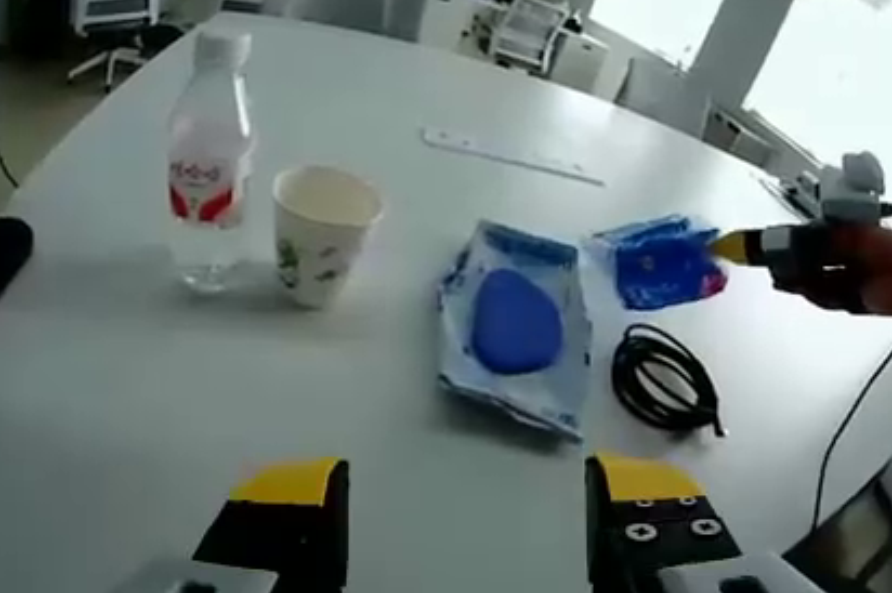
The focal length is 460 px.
If I drew a straight line from the white paper cup at <328, 206> to the bottle at <211, 124>, how long would it be in cm? Number only.
10.7
how long is the white paper cup at <328, 206>
Report lengths in cm. Number only.
9.3
Which is closer: the bottle at <211, 124>, the white paper cup at <328, 206>?
bottle
The blue plastic packet at <659, 260> — depth in cm? Number only.
39.8
